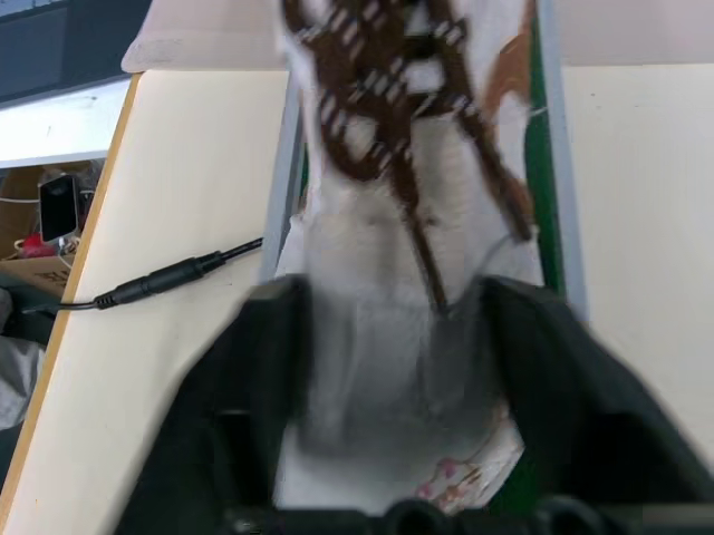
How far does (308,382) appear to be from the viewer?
90 mm

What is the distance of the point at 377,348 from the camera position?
8.7 cm

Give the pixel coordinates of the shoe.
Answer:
(402, 200)

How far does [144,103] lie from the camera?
26.3 cm

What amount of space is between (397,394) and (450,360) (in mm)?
13

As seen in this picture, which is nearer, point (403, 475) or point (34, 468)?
point (403, 475)

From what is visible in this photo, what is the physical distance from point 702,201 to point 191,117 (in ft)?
0.864

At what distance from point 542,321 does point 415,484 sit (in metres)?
0.044

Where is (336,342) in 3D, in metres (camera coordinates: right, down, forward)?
(-0.004, 0.015, 0.088)

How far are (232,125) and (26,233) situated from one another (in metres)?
0.795

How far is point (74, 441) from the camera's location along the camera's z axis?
0.647 ft

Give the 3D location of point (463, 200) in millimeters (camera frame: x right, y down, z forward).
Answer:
(21, -14, 87)

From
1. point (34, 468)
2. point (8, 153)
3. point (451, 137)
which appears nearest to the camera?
point (451, 137)

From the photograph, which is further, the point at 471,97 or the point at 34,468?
the point at 34,468

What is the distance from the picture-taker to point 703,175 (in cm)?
18.9

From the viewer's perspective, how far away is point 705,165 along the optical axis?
191mm

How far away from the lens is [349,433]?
0.292ft

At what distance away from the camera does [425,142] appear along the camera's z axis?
3.22 inches
